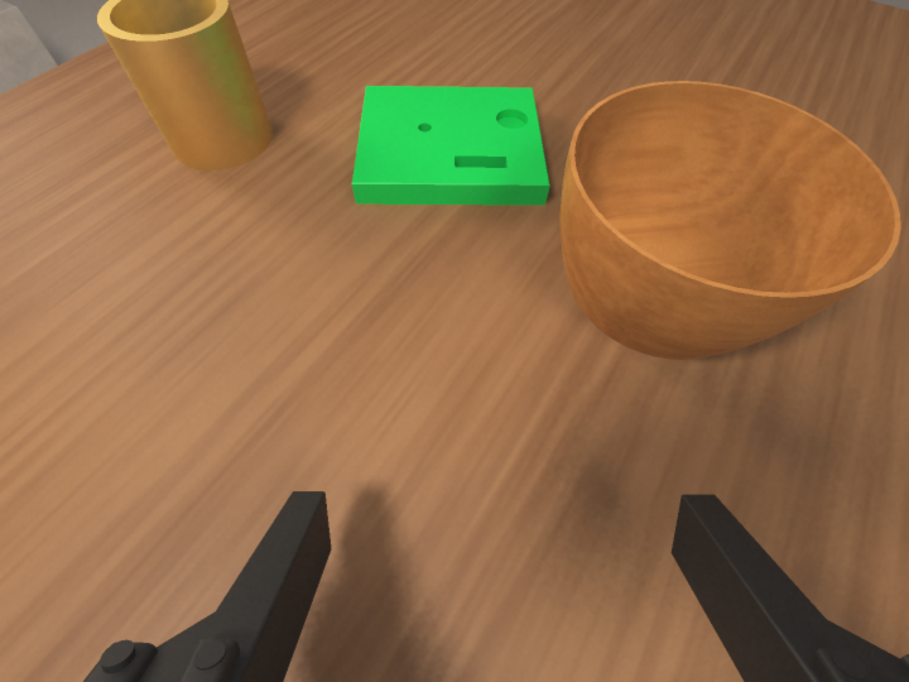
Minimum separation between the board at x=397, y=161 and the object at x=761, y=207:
1.9 centimetres
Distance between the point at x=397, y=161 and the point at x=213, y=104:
8.3 centimetres
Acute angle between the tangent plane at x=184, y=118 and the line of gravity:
0 degrees
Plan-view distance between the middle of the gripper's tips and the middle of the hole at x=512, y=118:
19.8 centimetres
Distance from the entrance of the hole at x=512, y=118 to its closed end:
0.4 centimetres
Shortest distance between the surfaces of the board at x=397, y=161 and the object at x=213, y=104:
4.8 centimetres
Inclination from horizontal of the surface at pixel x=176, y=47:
90 degrees
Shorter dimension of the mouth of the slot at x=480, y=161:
0.8 centimetres
